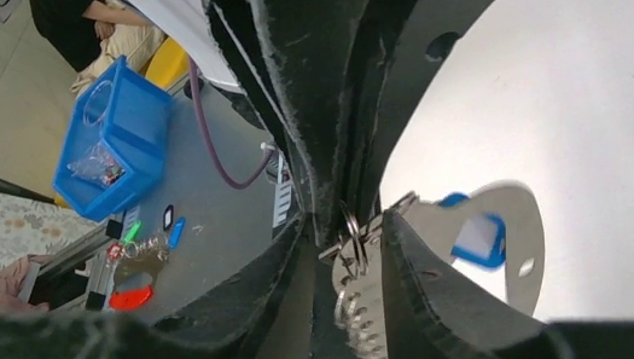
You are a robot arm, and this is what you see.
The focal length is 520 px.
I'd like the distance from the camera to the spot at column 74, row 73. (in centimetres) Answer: The camera is 281 centimetres from the spot at column 74, row 73.
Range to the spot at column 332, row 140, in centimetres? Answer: Estimated at 12 centimetres.
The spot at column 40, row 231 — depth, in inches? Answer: 96 inches.
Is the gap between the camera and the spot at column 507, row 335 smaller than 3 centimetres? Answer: no
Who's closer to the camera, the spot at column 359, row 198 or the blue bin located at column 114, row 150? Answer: It looks like the spot at column 359, row 198 is nearer.
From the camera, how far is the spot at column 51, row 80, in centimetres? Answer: I'd say 271 centimetres.
